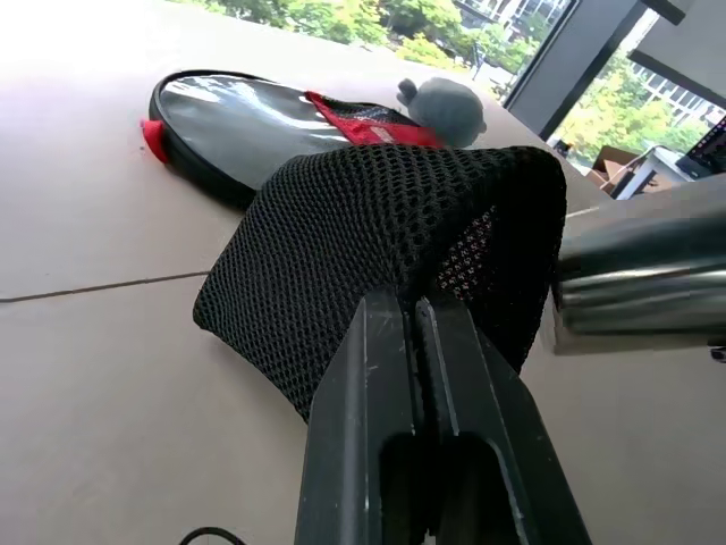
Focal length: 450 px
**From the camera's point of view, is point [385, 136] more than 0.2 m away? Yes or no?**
Yes

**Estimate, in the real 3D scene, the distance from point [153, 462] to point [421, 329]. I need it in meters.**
0.130 m

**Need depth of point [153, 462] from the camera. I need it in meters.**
0.160 m

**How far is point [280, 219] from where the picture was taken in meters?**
0.162 m

